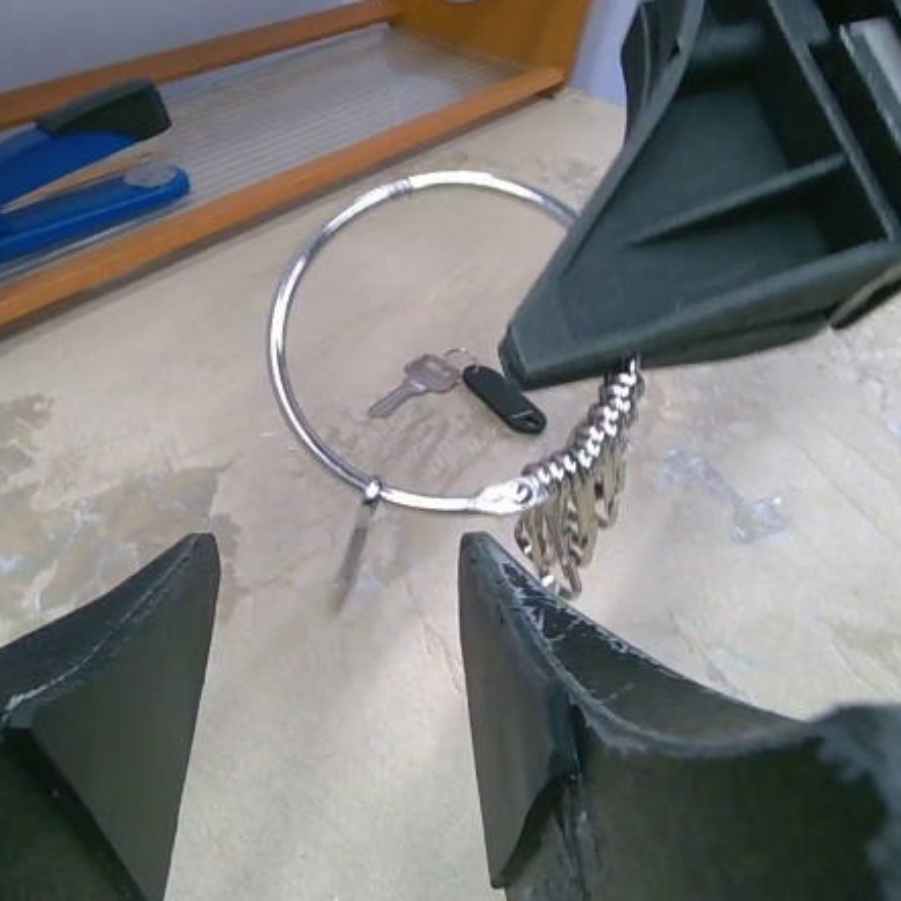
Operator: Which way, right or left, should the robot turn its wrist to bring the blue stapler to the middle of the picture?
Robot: left
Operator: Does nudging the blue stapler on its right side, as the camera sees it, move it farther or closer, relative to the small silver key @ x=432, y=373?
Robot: farther
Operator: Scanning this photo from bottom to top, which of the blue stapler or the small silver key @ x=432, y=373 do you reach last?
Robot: the blue stapler
